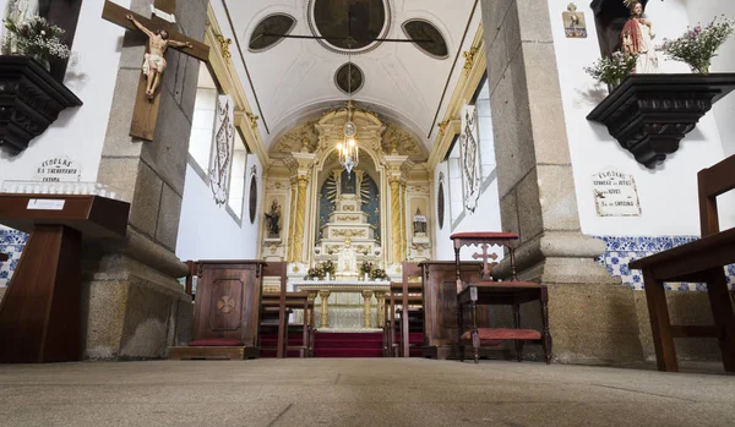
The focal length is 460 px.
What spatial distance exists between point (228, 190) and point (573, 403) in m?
8.36

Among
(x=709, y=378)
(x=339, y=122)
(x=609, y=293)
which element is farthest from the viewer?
(x=339, y=122)

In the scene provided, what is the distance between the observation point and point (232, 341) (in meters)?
4.25

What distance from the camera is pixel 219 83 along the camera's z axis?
7.75 m

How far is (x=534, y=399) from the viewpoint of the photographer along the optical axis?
1.04 m

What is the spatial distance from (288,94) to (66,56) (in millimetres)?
7172

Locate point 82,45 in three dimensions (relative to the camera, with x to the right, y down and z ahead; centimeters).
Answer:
(-253, -149, 408)

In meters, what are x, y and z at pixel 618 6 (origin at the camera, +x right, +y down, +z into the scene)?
(2.43, -2.01, 4.46)

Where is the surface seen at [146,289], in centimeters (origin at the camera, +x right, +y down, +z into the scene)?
(-170, 58, 354)

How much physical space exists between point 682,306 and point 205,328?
13.4ft

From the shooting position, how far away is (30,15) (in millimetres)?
4074

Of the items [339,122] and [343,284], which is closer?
[343,284]

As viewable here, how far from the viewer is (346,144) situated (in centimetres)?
1032

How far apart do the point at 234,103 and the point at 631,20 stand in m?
6.76

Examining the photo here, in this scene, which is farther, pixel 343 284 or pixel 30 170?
pixel 343 284

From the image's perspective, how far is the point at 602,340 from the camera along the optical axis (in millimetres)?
3182

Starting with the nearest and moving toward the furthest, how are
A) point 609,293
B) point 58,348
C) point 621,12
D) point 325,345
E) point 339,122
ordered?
point 58,348 < point 609,293 < point 621,12 < point 325,345 < point 339,122

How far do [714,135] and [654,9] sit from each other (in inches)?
57.0

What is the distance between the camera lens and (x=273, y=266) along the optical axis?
5191 millimetres

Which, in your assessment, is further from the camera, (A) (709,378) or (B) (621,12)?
(B) (621,12)

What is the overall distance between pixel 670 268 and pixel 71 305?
3478mm

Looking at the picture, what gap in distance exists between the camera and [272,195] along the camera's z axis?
1174 cm

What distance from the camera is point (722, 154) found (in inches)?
154
